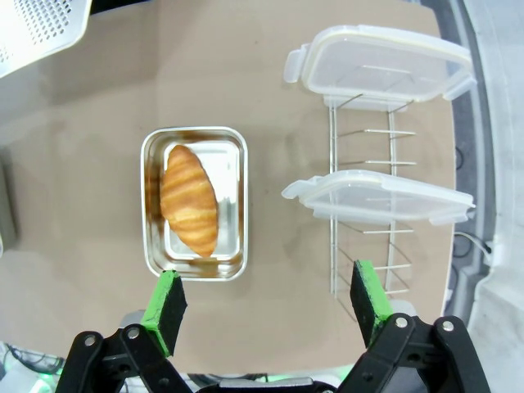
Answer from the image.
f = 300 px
Which side of the lid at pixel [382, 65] would you tap to send it toward the middle of the picture, left or right?
(a) left
(b) right
(b)
Reading the photo as a north-up map, which of the golden croissant or the lid would you reach first when walking in from its southern edge?
(a) the lid
(b) the golden croissant
(b)
After the wrist spins the camera half a turn around its viewing axis, where would the golden croissant be relative to the lid: left or right?
(a) left
(b) right
(b)
